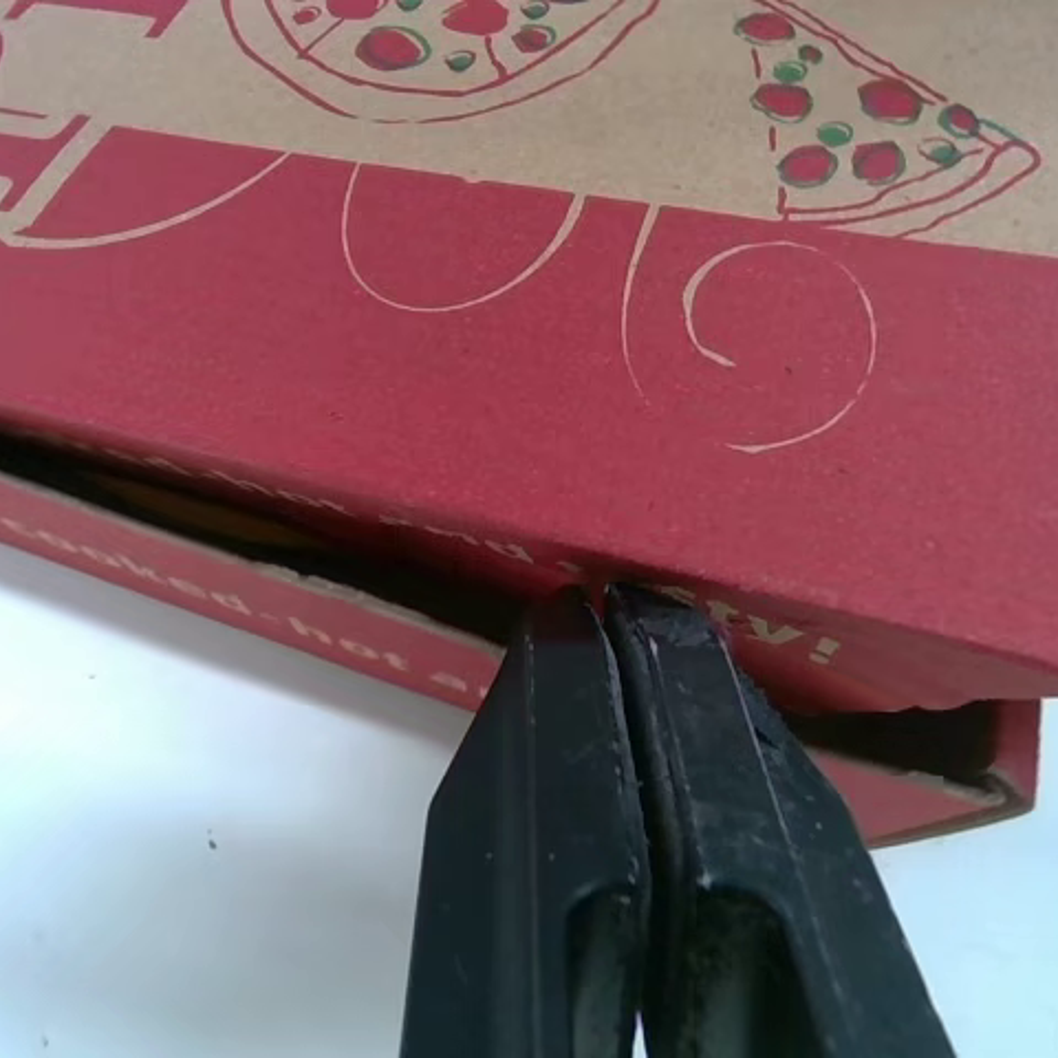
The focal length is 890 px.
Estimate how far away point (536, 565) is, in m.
0.094
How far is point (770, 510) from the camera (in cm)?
8.5
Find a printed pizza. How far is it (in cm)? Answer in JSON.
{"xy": [380, 60], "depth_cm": 12.8}
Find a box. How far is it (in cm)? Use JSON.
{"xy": [801, 318], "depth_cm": 9.6}
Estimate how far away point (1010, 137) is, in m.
0.106
